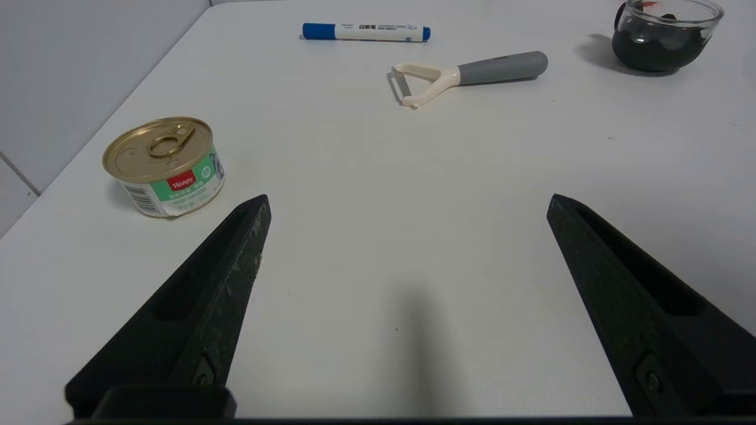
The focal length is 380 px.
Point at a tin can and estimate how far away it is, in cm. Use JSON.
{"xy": [162, 165], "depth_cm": 27.6}
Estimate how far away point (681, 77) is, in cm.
40.9
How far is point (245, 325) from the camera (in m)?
0.24
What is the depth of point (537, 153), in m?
0.34
